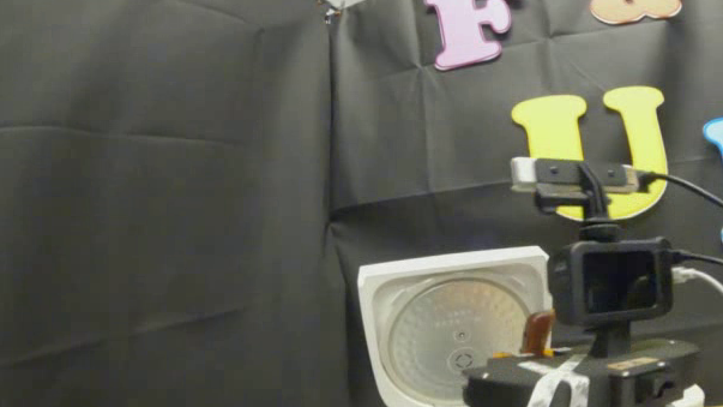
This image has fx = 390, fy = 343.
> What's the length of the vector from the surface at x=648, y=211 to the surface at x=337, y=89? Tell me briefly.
931 mm or so.
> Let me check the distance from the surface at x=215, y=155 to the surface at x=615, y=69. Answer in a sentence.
My estimate is 960 mm.
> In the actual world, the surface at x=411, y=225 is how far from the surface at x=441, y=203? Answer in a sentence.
I'd say 98 mm.
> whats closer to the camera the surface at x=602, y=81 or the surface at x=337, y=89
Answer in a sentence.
The surface at x=602, y=81 is in front.
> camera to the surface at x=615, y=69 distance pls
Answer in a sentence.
I'd say 724 mm.
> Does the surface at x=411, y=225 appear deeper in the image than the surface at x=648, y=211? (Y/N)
Y.
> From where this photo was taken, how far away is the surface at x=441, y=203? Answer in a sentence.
I'd estimate 900 mm.
